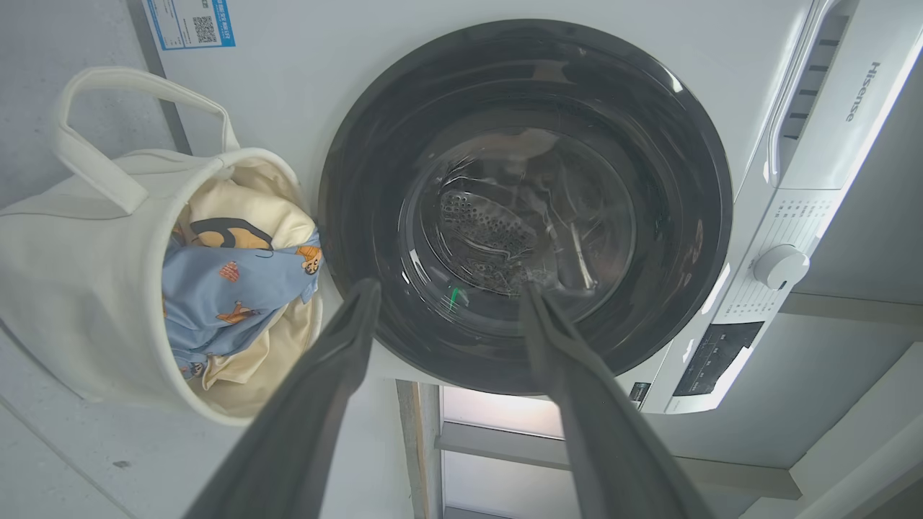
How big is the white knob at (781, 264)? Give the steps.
True size ≈ 5.7 cm
Opposite edges: (766, 286), (795, 247)
Size in pixels = √((795 - 766)² + (286 - 247)²) = 49 px
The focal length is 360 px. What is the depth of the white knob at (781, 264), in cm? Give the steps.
Distance from the camera = focal length × true size / size in pixels = 360 × 5.7 / 49 = 41.9 cm
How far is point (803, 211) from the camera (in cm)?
40.2
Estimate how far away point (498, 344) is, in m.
0.544
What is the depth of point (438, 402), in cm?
208.3
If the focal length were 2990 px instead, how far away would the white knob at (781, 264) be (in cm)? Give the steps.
Distance from the camera = focal length × true size / size in pixels = 2990 × 5.7 / 49 = 347.8 cm
